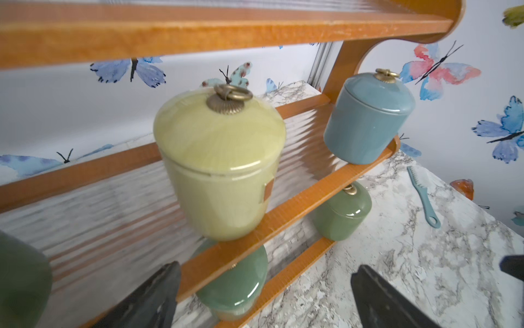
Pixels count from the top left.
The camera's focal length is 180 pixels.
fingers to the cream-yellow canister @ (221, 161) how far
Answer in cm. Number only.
5.7

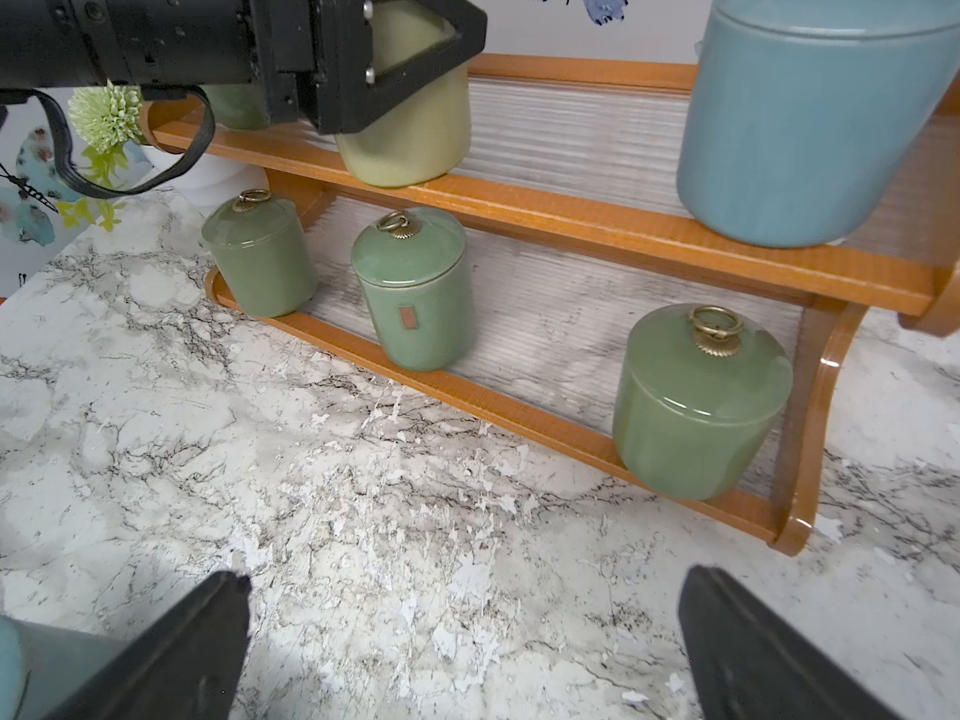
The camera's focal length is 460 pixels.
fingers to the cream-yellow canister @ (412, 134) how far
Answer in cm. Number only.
20.7

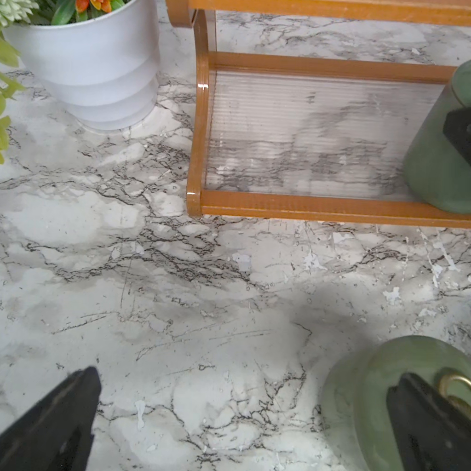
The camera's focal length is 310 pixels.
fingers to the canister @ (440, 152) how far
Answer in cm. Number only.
22.2

